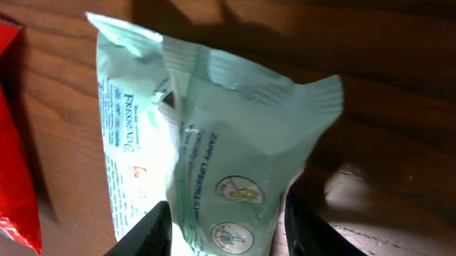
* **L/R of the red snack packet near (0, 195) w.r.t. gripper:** left
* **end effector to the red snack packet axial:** 5.5 centimeters
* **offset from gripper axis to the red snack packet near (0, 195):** 13.7 centimeters to the left / 3.6 centimeters down
